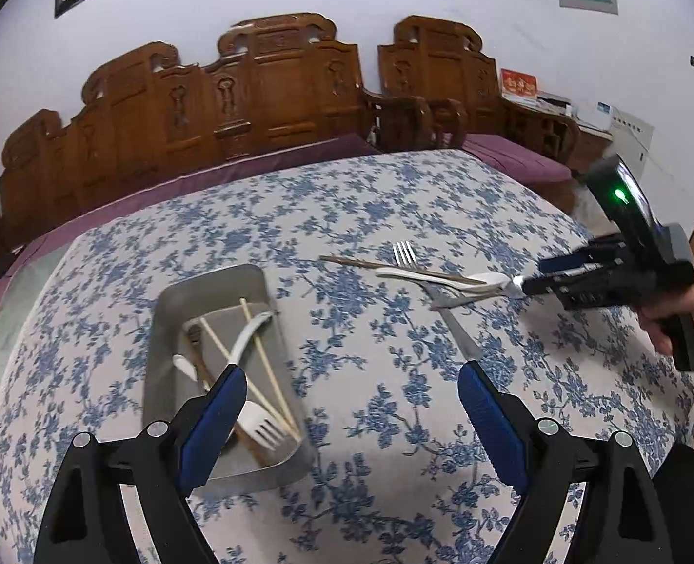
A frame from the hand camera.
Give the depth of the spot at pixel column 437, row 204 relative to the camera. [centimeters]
49.3 cm.
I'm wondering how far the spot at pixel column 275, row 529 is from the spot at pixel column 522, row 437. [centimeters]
18.9 cm.
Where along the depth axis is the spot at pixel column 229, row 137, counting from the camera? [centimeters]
110.4 cm.
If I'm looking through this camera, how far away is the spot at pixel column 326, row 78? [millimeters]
1102 mm.
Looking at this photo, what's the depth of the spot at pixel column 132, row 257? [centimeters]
43.2 cm.
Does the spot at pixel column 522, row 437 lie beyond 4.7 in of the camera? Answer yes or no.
No.
